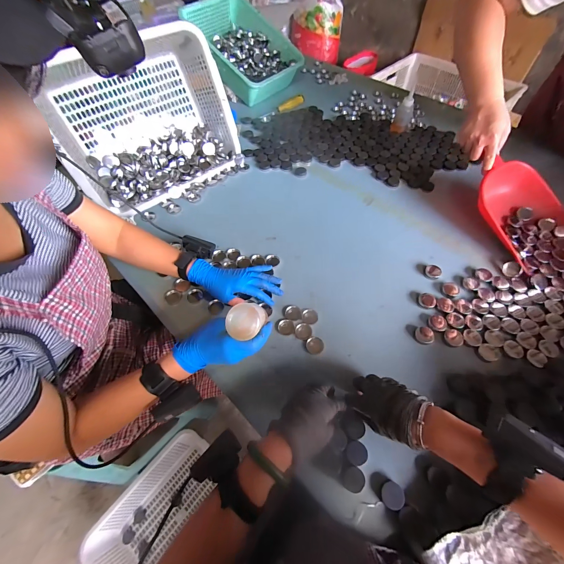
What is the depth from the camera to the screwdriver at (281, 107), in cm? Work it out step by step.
Opposite edges: (265, 116), (302, 95)
Actual size across the line of sight ≈ 16.1 cm
Size in the image = √((302 − 265)² + (116 − 95)²) = 43 px
Focal length ≈ 270 px
Distance = focal length × actual size / size in the image = 270 × 16.1 / 43 = 101.1 cm
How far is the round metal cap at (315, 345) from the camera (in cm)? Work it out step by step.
Opposite edges: (304, 345), (324, 345)
Actual size across the line of sight ≈ 3.9 cm
Size in the image = 324 − 304 = 20 px
Distance = focal length × actual size / size in the image = 270 × 3.9 / 20 = 52.6 cm
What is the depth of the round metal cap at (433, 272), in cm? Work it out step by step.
Opposite edges: (423, 272), (442, 272)
Actual size across the line of sight ≈ 4.3 cm
Size in the image = 442 − 423 = 19 px
Distance = focal length × actual size / size in the image = 270 × 4.3 / 19 = 61.1 cm
